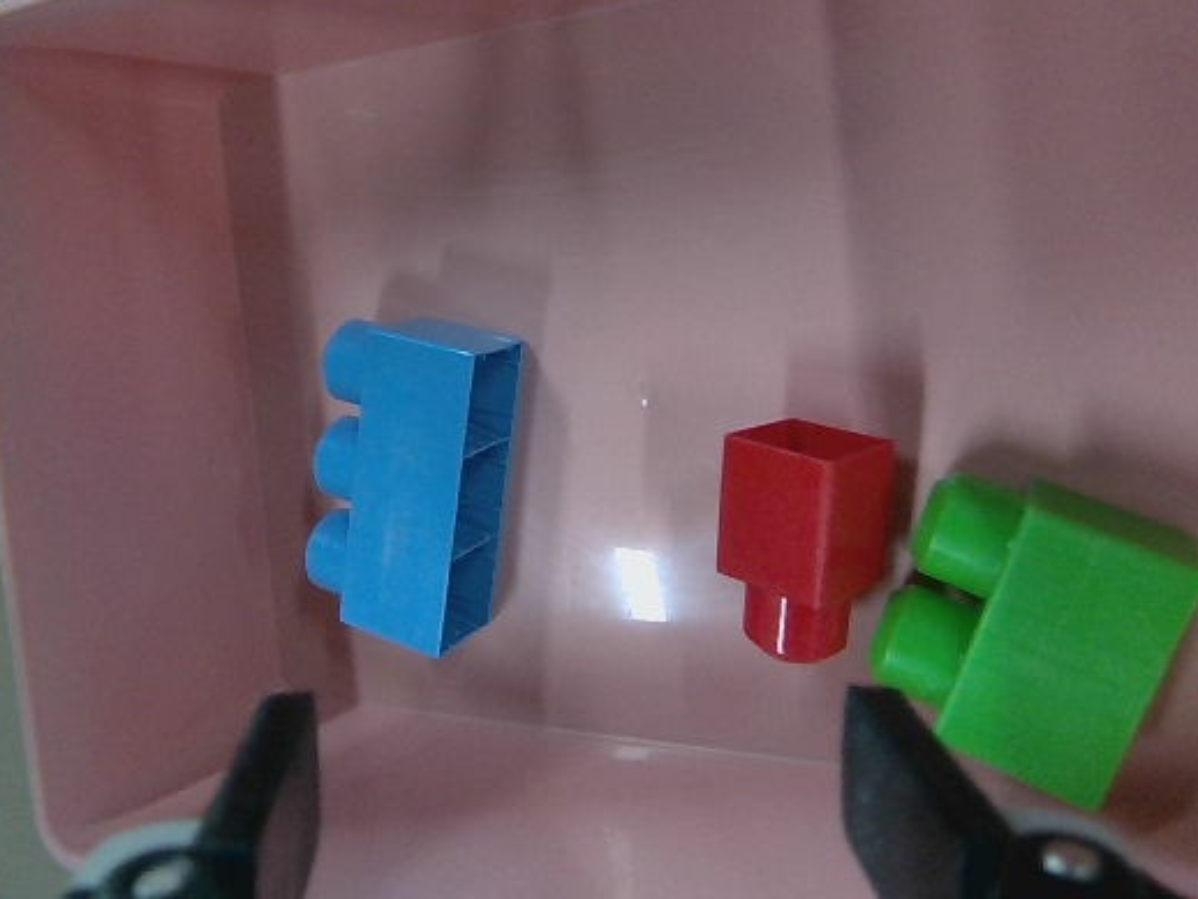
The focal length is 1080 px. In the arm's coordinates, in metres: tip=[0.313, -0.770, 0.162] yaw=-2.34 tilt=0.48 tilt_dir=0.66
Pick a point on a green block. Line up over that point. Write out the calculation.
Green block: at (1039, 673)
Where the gripper would land: (776, 547)
Error right in the image ≈ 0.060 m
Error up in the image ≈ -0.024 m
Image right, in the arm's axes = (cos(yaw), sin(yaw)) = (cos(-2.34), sin(-2.34)) = (-0.696, -0.718)
Image up, in the arm's axes = (-sin(yaw), cos(yaw)) = (0.718, -0.696)
Move = error right × image right + error up × image up = 0.060 × (-0.696, -0.718) + (-0.024) × (0.718, -0.696) = (-0.059, -0.026) m
Target = tip + move = (0.313, -0.770) + (-0.059, -0.026) = (0.254, -0.796) m
Length of the move = √((-0.059)² + (-0.026)²) = 0.064 m
Already lined up (within 0.02 m)? 0.064 ≥ 0.02, so no
